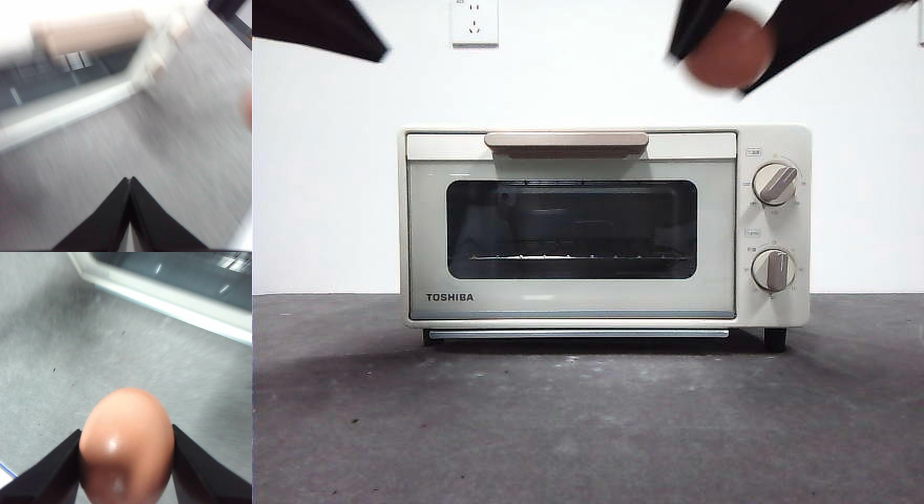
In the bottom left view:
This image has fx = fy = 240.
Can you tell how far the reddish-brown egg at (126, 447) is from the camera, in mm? Roughly 89mm.
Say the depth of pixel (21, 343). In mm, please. That's 407mm.
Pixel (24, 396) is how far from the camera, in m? It's 0.37m away.
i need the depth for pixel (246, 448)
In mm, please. That's 282mm.
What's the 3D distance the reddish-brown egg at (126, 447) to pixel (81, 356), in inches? It's about 12in.
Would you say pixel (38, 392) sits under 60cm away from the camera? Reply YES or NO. YES
